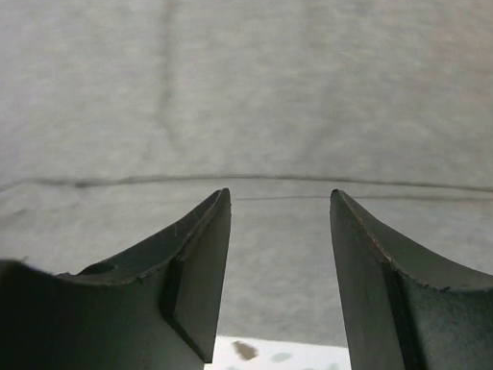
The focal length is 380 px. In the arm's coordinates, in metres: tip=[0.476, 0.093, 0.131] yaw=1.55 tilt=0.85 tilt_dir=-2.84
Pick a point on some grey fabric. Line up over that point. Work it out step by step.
Grey fabric: at (152, 54)
Going straight down, the gripper lands at: (334, 169)
Error right in the image ≈ -0.135 m
Error up in the image ≈ 0.081 m
Image right, in the arm's axes = (cos(yaw), sin(yaw)) = (cos(1.55), sin(1.55)) = (0.021, 1.000)
Image up, in the arm's axes = (-sin(yaw), cos(yaw)) = (-1.000, 0.021)
Move = error right * image right + error up * image up = -0.135 * (0.021, 1.000) + 0.081 * (-1.000, 0.021) = (-0.084, -0.133) m
Goal = tip + move = (0.476, 0.093) + (-0.084, -0.133) = (0.392, -0.040) m
Distance to move = sqrt((-0.084)^2 + (-0.133)^2) = 0.157 m
Lined up to begin with (within 0.02 m)? 0.157 >= 0.02, so no
